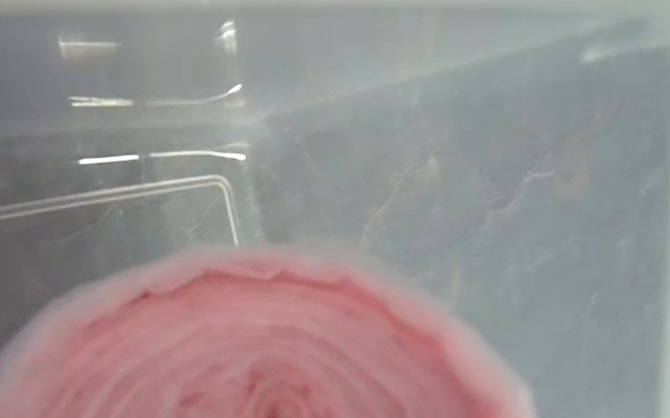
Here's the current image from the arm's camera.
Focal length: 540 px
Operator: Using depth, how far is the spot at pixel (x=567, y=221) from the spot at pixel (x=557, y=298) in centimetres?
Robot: About 2.8 cm
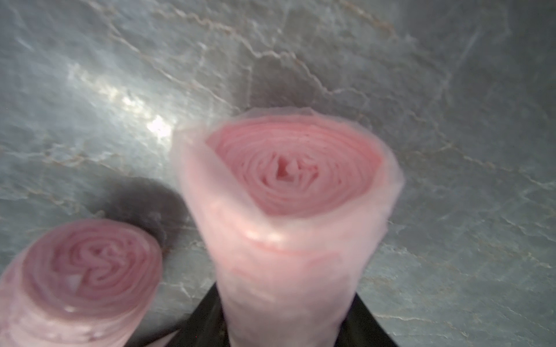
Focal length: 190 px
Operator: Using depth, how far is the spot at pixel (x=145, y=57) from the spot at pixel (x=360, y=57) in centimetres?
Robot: About 7.2 cm
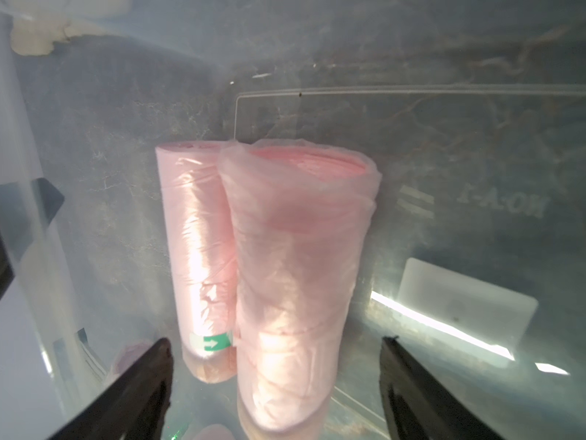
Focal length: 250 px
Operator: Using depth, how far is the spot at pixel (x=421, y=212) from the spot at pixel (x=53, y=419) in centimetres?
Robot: About 83.6 cm
